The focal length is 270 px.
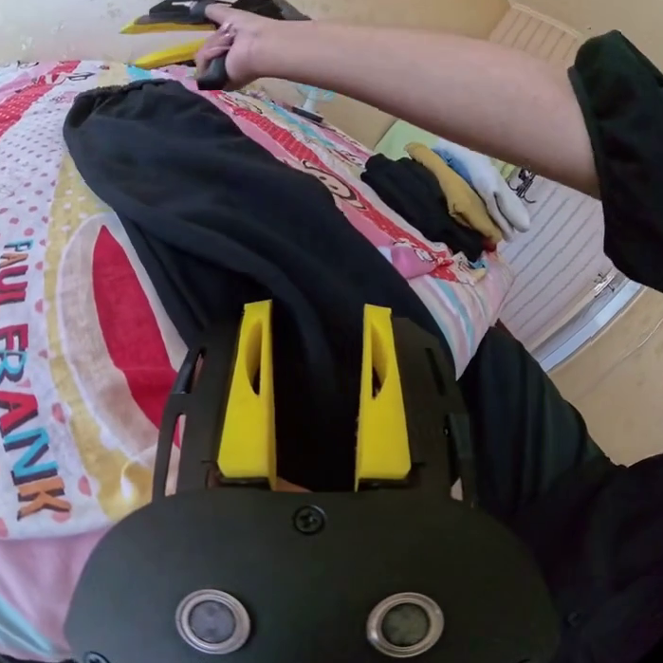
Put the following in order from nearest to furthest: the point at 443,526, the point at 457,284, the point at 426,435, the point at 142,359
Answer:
the point at 443,526 < the point at 426,435 < the point at 142,359 < the point at 457,284

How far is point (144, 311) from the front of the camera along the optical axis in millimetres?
139

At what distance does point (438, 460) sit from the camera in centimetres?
6.6

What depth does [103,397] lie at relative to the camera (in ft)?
0.318

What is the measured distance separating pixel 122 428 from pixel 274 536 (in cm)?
9.7

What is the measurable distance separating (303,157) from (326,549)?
27.55 inches

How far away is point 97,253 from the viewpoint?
14.0 cm

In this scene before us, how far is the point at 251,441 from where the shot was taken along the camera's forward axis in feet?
0.227

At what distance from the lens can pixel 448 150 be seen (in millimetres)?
651

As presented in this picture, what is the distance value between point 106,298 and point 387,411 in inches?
6.58

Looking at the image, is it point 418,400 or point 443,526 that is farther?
point 418,400

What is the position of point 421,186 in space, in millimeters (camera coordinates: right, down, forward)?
(241, -378, 620)

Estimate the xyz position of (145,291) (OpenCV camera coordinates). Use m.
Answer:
(-0.120, -0.024, 0.147)

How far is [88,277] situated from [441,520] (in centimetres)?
21.1

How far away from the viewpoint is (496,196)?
0.580 m

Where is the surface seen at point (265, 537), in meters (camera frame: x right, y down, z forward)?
(-0.013, 0.043, 0.045)

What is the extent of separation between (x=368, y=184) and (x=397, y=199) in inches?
4.84

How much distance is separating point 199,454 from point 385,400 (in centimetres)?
5.7

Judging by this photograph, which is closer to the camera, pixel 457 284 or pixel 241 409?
pixel 241 409

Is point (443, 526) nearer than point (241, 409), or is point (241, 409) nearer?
point (443, 526)

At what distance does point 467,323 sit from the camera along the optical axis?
0.390 metres

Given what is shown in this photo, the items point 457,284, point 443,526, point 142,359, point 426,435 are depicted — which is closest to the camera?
point 443,526

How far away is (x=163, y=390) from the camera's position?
120 mm
